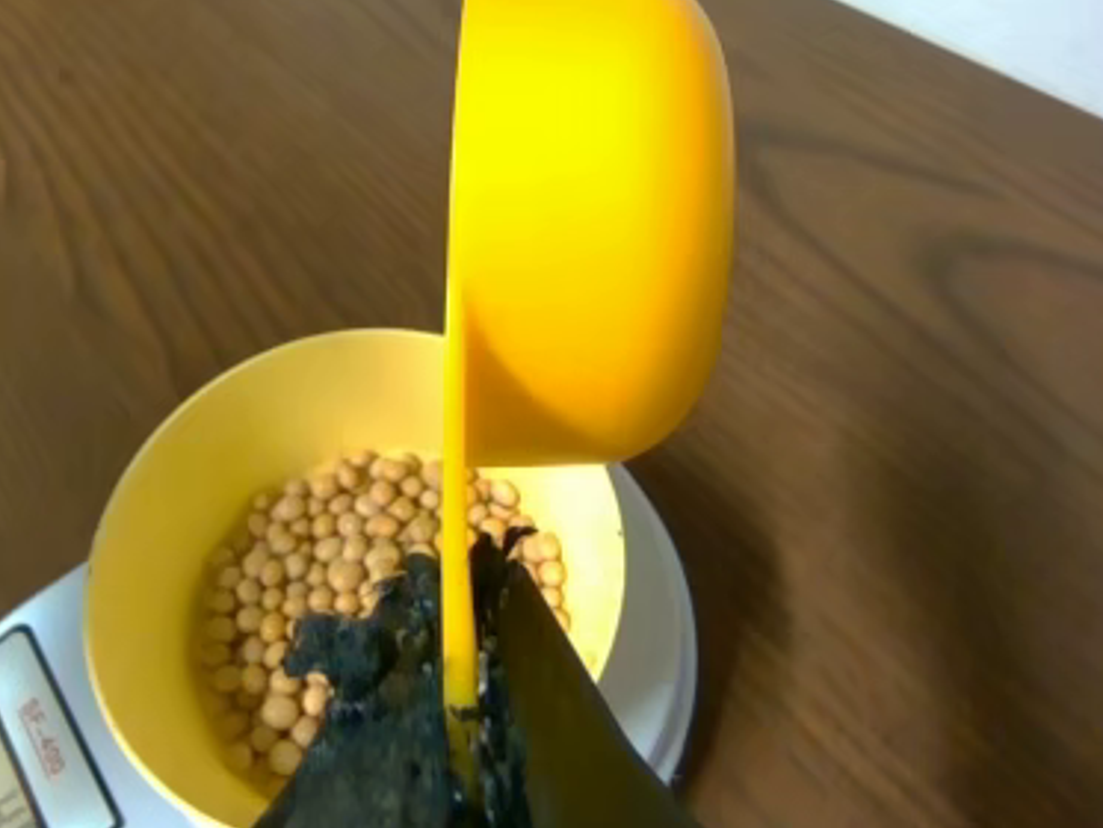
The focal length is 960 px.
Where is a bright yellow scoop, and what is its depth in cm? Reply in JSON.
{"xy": [592, 125], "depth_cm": 9.9}
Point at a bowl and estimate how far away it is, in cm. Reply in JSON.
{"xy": [329, 397], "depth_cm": 25.5}
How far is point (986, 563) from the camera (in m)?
0.28
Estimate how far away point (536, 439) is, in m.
0.11
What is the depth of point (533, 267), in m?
0.10
